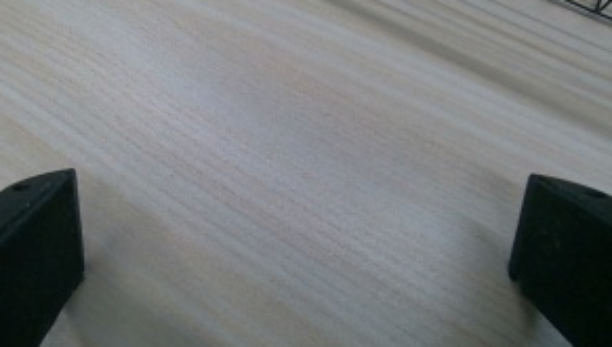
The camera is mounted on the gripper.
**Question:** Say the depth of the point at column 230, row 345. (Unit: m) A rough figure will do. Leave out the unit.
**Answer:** 0.10

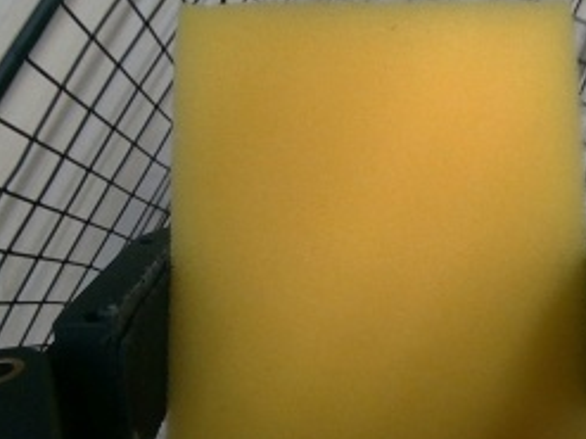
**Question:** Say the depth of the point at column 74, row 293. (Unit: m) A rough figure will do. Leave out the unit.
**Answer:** 0.17

